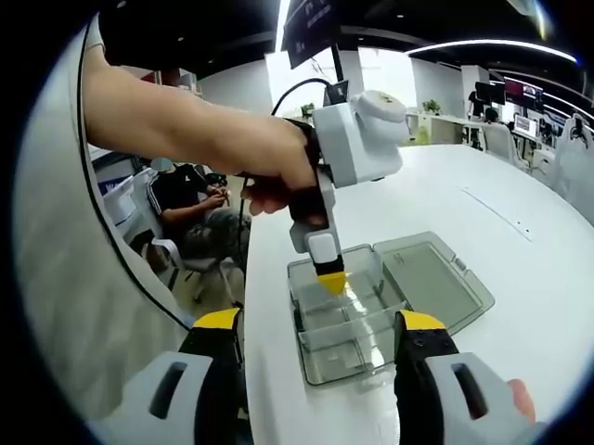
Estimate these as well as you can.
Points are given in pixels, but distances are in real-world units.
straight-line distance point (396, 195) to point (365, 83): 169.2 inches
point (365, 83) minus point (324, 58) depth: 18.6 inches
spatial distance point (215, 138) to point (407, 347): 6.8 inches
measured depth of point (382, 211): 16.0 inches
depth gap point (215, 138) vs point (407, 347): 2.1 inches
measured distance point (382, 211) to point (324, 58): 163.8 inches
